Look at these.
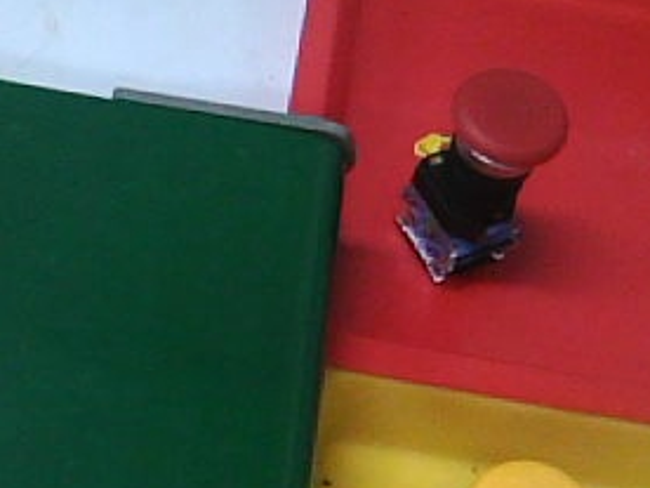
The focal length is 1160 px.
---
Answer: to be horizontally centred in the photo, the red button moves left.
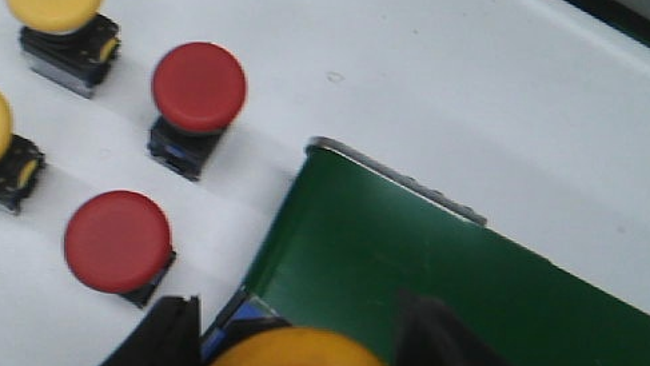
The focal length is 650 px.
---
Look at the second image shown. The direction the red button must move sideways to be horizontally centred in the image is right.
